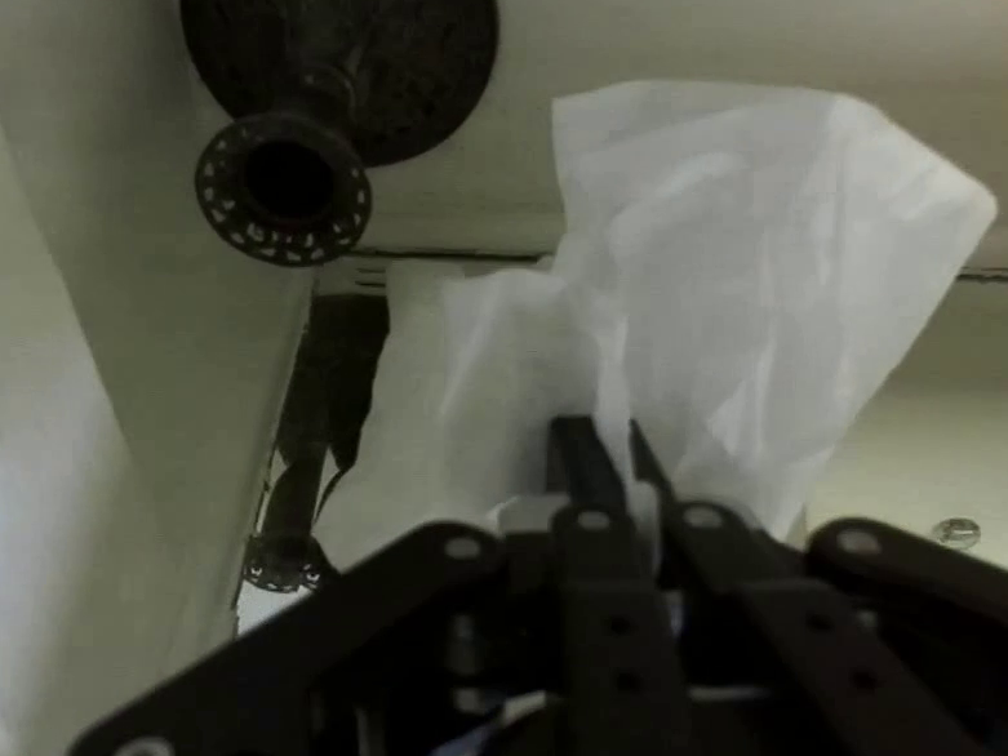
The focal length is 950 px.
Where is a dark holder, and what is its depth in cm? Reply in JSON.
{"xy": [340, 9], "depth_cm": 27.9}
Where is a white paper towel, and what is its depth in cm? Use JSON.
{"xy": [776, 228], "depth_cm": 16.3}
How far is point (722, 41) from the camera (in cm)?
28.5
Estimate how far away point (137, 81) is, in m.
0.273
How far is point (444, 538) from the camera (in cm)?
11.9
